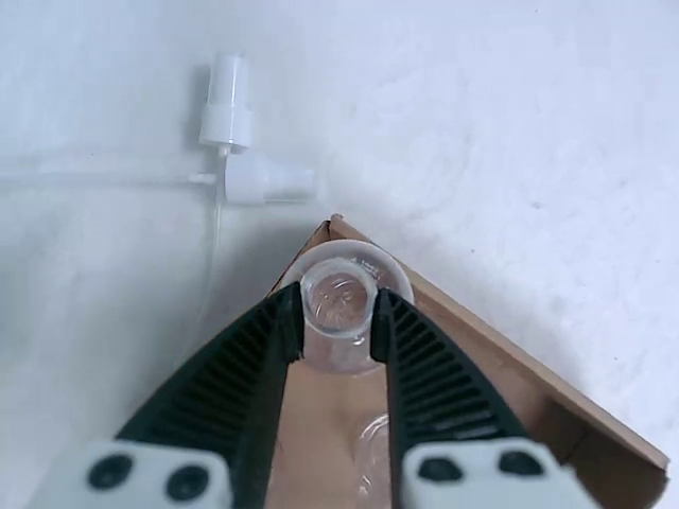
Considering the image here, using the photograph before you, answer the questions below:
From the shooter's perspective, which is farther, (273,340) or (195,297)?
(195,297)

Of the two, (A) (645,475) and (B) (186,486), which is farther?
(A) (645,475)

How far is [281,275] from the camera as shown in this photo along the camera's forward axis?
0.221 metres

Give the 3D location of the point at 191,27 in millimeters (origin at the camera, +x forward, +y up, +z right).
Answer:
(226, 107, -74)

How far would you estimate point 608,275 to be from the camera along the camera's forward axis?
8.63 inches

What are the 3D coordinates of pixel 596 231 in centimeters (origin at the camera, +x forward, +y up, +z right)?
(22.0, 1.1, 11.4)

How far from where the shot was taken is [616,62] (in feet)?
0.733

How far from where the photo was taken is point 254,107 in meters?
0.223

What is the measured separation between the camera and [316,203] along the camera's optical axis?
0.222m

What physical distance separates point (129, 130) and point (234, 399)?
174 millimetres

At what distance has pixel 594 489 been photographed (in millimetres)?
197

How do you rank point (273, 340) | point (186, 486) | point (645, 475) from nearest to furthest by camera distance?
point (186, 486)
point (273, 340)
point (645, 475)

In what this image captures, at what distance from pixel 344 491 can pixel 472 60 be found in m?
0.206

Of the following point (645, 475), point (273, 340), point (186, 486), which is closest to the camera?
point (186, 486)

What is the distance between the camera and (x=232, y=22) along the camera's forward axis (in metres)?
0.226

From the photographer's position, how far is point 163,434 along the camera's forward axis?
0.085 m

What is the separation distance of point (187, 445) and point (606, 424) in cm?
14.9

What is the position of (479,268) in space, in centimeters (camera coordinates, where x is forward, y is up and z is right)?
(22.0, -0.6, 6.0)

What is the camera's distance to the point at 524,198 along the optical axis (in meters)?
0.221

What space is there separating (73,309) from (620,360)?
250 millimetres

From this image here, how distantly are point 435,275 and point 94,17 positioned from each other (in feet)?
0.660

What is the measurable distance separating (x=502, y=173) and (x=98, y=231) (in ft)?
0.620
